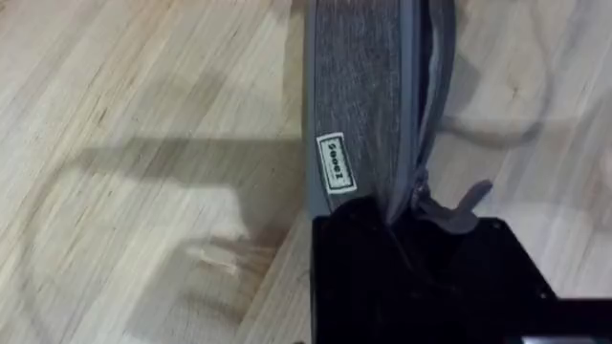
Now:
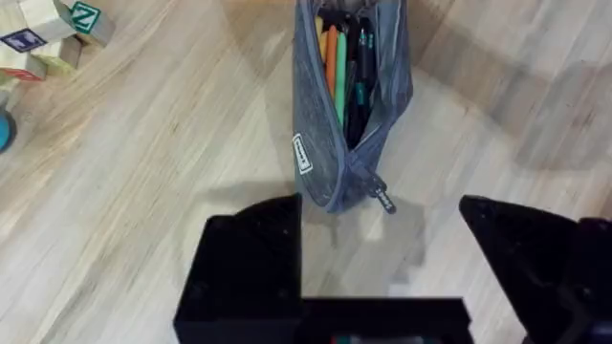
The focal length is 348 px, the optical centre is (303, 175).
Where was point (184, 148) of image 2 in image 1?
[118, 152]
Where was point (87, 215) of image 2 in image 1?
out of view
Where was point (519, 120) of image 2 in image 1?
[571, 107]
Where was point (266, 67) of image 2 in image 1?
[248, 21]
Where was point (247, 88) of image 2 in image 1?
[219, 54]
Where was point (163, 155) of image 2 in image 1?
[81, 164]
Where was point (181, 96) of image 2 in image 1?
[107, 65]
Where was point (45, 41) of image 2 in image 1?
out of view
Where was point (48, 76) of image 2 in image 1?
out of view
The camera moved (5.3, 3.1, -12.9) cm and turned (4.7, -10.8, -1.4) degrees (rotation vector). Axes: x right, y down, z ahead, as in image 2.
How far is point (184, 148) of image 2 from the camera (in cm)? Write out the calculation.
Match in image 1: (118, 152)
Lens distortion: small
Without the rotation = (118, 152) rotated by (-4.7, 10.8, 1.4) degrees = (196, 178)
Parallax in y = 178 - 148 = 30 px
Pixels from centre = 178 - 175 = 3 px
Depth = (focal length * move down - pixels from centre * move ahead) / parallax = (348 * 3.1 - 3 * (-12.9)) / 30 = (1078.8 - (-38.7)) / 30 = 1117.5 / 30 = 37.2 cm
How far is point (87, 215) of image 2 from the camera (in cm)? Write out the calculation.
Match in image 1: out of view, so can't triangulate
Depth by eye: about 36.4 cm
